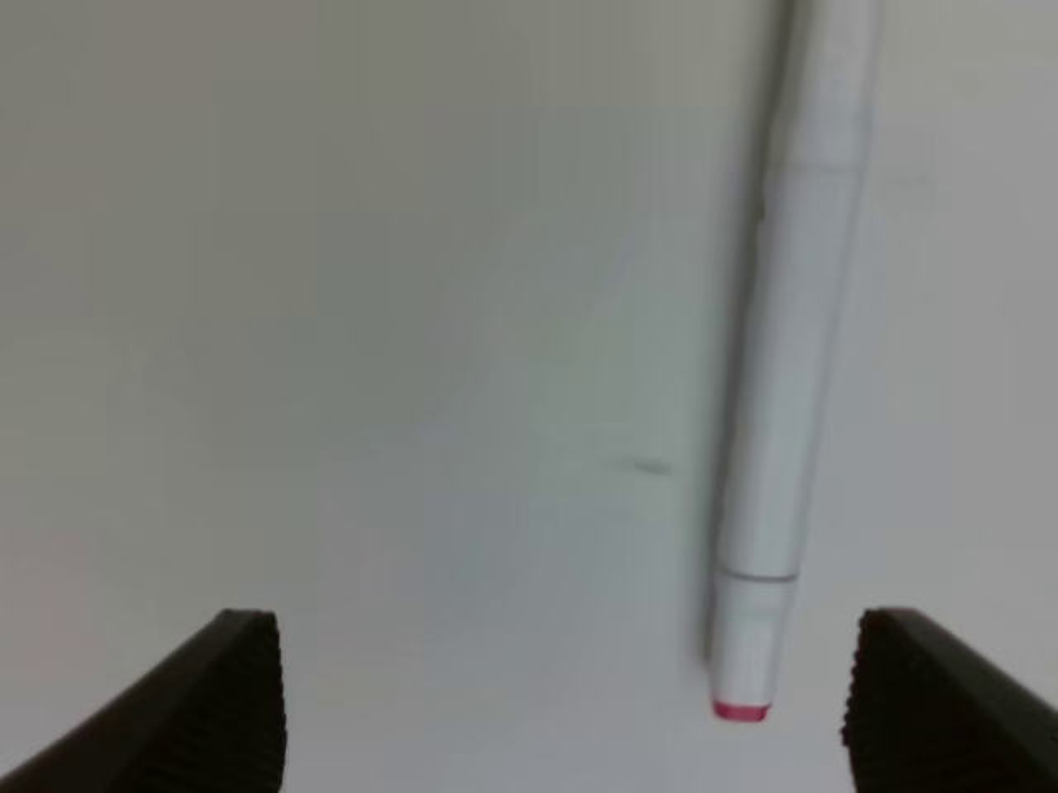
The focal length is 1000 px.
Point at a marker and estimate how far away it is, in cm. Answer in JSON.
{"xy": [794, 362], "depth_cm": 18.3}
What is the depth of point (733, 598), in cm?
20.1
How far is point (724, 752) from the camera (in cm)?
22.5
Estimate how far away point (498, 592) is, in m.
0.211
